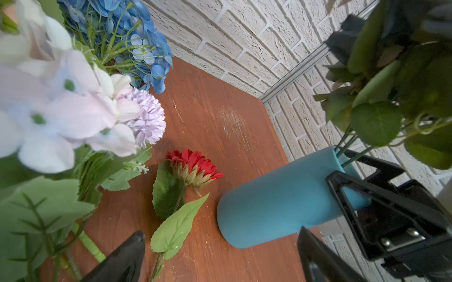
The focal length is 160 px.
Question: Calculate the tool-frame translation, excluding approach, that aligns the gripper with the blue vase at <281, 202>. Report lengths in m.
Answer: Right 0.084 m, down 0.074 m.

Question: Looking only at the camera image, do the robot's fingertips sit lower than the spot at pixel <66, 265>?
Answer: No.

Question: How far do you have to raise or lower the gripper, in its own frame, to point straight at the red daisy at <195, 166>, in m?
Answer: Down 0.042 m.

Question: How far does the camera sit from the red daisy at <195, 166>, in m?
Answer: 0.237 m.

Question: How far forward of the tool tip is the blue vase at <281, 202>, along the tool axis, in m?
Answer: 0.100 m.

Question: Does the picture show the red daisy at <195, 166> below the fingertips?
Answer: No.

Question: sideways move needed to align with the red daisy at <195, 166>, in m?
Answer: Left 0.037 m.

